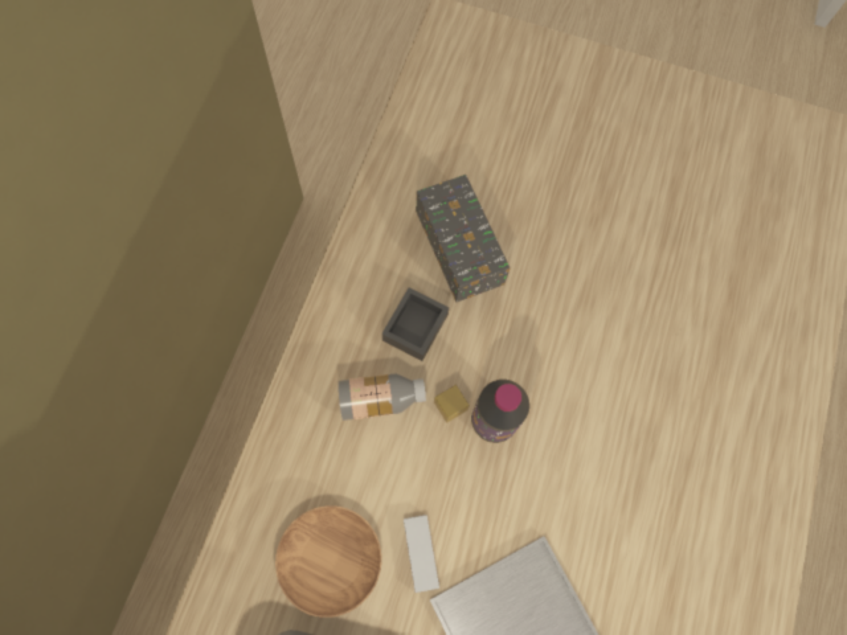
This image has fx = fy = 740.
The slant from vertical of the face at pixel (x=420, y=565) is 90°.
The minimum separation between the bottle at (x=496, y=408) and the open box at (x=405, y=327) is 0.093 m.
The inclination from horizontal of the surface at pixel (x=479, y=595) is 0°.
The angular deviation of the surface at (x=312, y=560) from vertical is 90°.
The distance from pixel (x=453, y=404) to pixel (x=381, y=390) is 0.095 m.
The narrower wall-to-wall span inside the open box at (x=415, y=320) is 0.049 m.
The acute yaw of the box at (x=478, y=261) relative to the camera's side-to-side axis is 68°.
